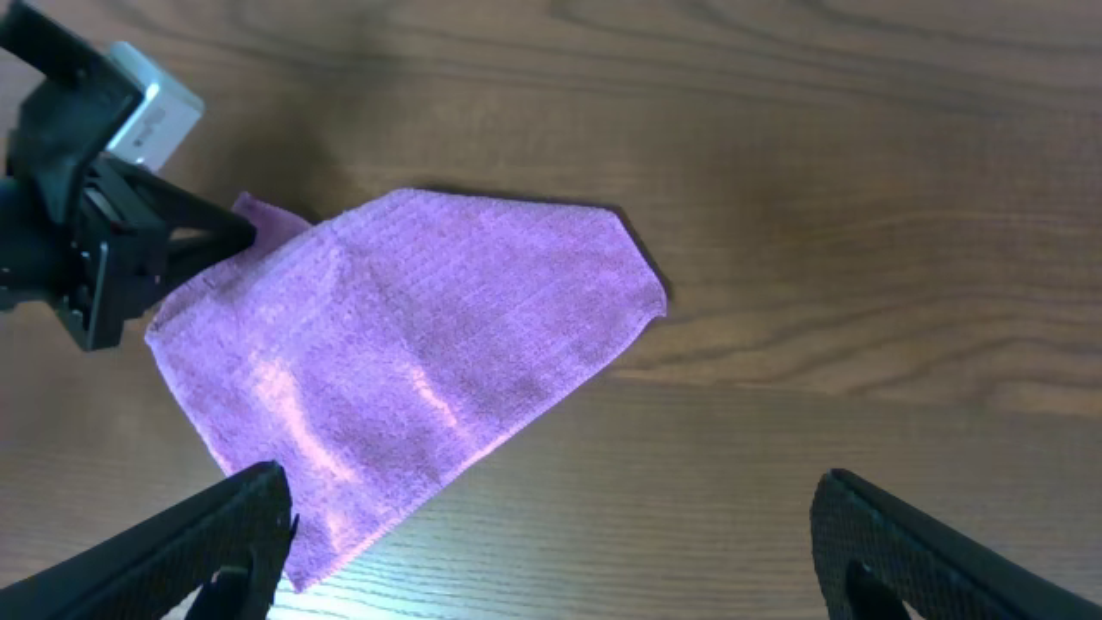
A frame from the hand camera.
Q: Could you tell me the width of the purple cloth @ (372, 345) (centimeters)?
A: Something like 16.8 cm.
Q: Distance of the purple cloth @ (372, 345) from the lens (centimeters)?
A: 32.6 cm from the camera.
